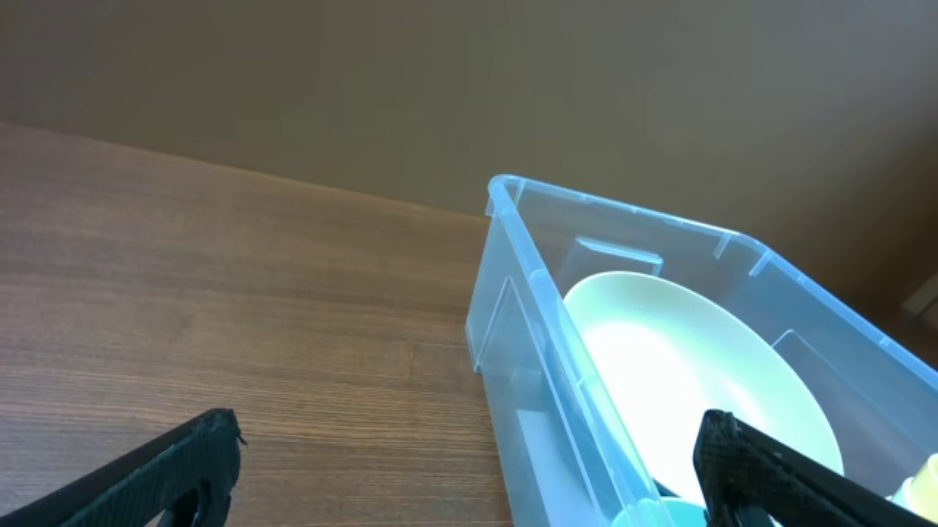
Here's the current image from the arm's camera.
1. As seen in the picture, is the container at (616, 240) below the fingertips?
No.
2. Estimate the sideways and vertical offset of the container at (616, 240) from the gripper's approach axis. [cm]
The sideways and vertical offset from the gripper's axis to the container at (616, 240) is 13.0 centimetres to the right and 9.6 centimetres down.
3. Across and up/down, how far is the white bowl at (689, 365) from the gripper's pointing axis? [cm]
You'd move 17.7 centimetres to the right and 16.8 centimetres down.
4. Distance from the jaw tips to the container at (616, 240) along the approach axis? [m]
About 0.319 metres.
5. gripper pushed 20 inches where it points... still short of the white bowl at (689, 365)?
No.
